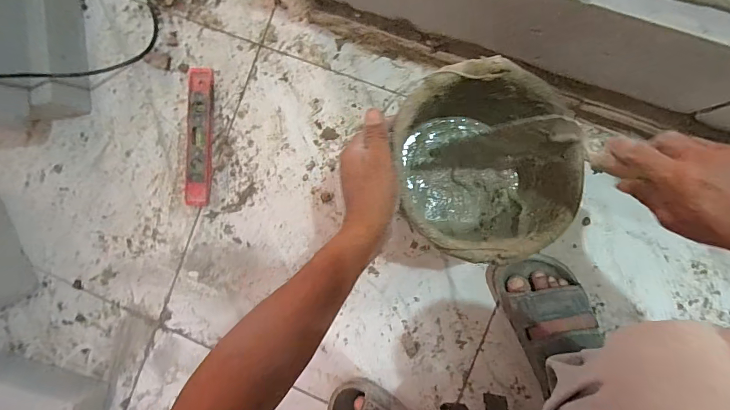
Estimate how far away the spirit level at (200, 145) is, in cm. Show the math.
Edges: (201, 67), (197, 207)
Actual span ~ 23.0 cm
Span in pixels = sqrt((201 - 197)**2 + (207 - 67)**2) = 140 px
Focal length ~ 380 px
Depth = focal length * actual span / span in pixels = 380 * 23.0 / 140 = 62.4 cm
